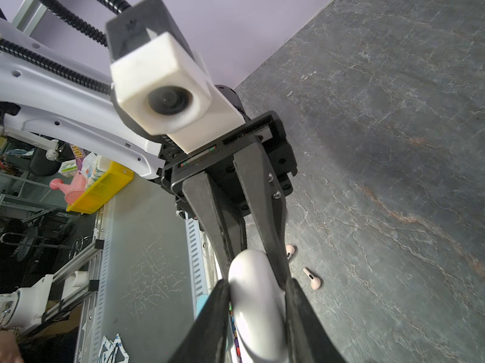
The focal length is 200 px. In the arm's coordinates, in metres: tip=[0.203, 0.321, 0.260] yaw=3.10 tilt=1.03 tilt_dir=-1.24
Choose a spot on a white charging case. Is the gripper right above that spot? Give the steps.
White charging case: at (257, 314)
Going straight down, the gripper lands at: (255, 292)
Gap right in the picture ~ 0.006 m
Gap up in the picture ~ -0.008 m
Picture right, in the arm's axes = (cos(yaw), sin(yaw)) = (cos(3.10), sin(3.10)) = (-0.999, 0.042)
Picture up, in the arm's axes = (-sin(yaw), cos(yaw)) = (-0.042, -0.999)
Move = gap right * picture right + gap up * picture up = 0.006 * (-0.999, 0.042) + (-0.008) * (-0.042, -0.999) = (-0.006, 0.008) m
New position = tip + move = (0.203, 0.321) + (-0.006, 0.008) = (0.197, 0.329) m
Length of the move = sqrt((-0.006)**2 + 0.008**2) = 0.010 m
Lined up (within 0.02 m)? 0.010 < 0.02, so yes
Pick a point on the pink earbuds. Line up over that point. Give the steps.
Pink earbuds: at (312, 278)
Going straight down, the gripper lands at: (255, 292)
Gap right in the picture ~ -0.043 m, after correcting for the viewing angle (in raw pixels, the point is right of the landing spot)
Gap up in the picture ~ 0.011 m
Picture right, in the arm's axes = (cos(yaw), sin(yaw)) = (cos(3.10), sin(3.10)) = (-0.999, 0.042)
Picture up, in the arm's axes = (-sin(yaw), cos(yaw)) = (-0.042, -0.999)
Move = gap right * picture right + gap up * picture up = -0.043 * (-0.999, 0.042) + 0.011 * (-0.042, -0.999) = (0.042, -0.013) m
New position = tip + move = (0.203, 0.321) + (0.042, -0.013) = (0.245, 0.308) m
Length of the move = sqrt(0.042**2 + (-0.013)**2) = 0.044 m
Lined up before moving (within 0.02 m)? 0.044 >= 0.02, so no
